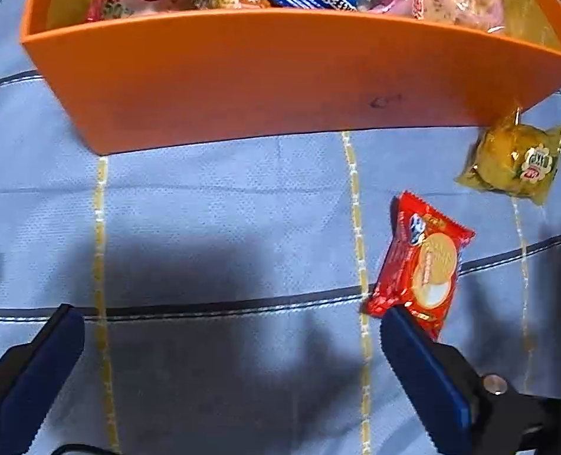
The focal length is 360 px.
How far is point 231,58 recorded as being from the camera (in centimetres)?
13.4

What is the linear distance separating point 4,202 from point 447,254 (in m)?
0.28

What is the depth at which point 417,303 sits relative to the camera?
0.671 ft

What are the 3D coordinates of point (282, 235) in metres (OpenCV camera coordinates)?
(0.001, 0.005, 0.216)

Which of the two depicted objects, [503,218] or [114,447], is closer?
[114,447]

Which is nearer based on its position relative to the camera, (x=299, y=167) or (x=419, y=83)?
(x=419, y=83)

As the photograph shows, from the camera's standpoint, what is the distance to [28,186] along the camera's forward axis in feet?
0.61

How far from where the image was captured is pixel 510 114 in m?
0.24

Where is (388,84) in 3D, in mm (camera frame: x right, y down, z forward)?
(59, -74, 175)

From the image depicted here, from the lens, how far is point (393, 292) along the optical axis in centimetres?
20.9

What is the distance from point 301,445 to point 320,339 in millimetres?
71

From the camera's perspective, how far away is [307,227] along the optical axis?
0.22 meters

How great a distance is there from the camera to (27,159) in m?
0.19

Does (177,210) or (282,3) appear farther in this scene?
(177,210)

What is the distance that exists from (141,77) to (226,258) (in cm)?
11.2

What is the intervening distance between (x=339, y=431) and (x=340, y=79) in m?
0.21

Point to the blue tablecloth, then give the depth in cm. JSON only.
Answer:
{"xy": [212, 231], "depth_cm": 20.8}

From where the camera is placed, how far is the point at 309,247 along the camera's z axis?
21.9 centimetres
